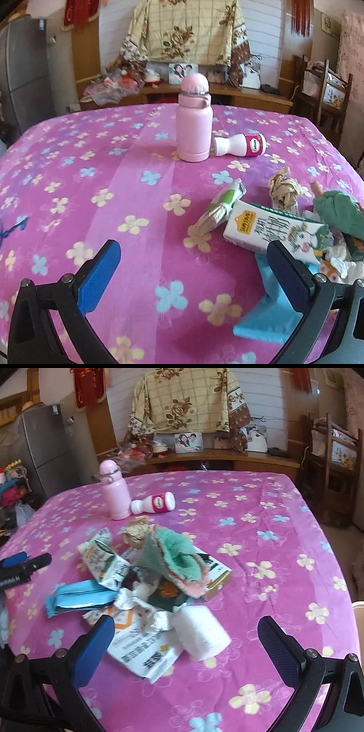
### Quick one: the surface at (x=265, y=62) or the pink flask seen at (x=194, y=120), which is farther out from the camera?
surface at (x=265, y=62)

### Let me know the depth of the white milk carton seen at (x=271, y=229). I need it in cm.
16.4

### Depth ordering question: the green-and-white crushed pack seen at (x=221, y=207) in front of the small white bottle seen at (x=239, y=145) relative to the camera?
yes

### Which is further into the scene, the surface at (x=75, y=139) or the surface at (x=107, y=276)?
surface at (x=75, y=139)

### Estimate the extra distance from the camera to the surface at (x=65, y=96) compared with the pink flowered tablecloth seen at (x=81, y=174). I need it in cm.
114.0

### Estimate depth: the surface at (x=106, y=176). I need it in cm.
31.8

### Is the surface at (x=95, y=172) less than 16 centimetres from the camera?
no

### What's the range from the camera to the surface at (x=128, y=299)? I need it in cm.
15.4

